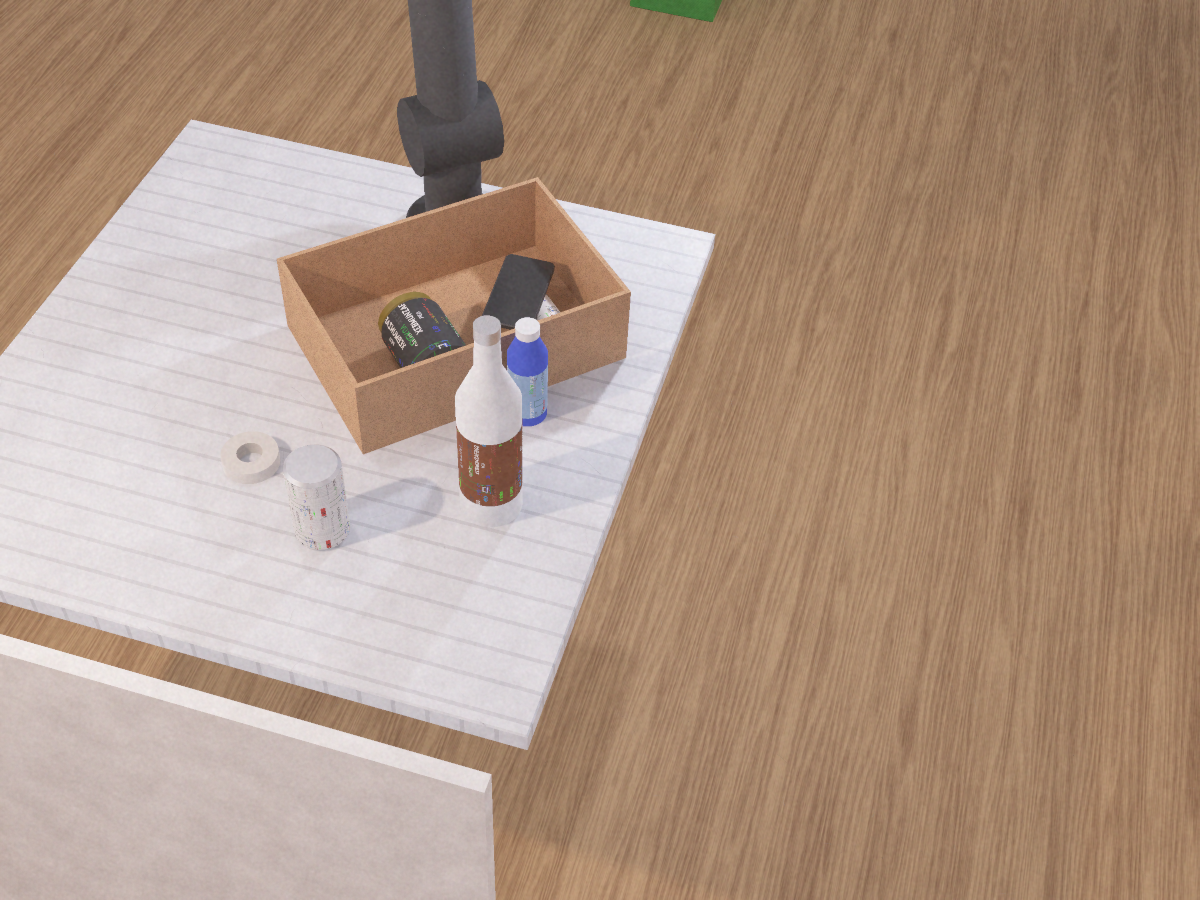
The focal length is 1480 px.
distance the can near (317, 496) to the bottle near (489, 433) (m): 0.21
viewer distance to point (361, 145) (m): 3.54
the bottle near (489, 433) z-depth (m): 1.66
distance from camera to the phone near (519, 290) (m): 1.97
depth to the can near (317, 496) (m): 1.67
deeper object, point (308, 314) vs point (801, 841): point (801, 841)
